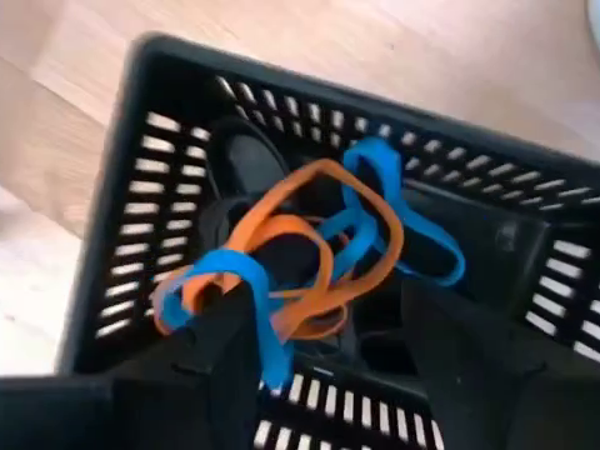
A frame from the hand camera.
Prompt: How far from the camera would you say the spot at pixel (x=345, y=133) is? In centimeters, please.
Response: 12.7 cm

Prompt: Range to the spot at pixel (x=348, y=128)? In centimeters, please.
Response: 12.1 cm

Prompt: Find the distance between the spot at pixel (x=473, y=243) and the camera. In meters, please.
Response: 0.152 m

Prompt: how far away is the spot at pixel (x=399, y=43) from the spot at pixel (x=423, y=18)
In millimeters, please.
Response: 12 mm

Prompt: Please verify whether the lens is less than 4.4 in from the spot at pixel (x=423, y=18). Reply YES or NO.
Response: NO

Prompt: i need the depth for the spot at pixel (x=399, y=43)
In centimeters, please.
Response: 15.1 cm

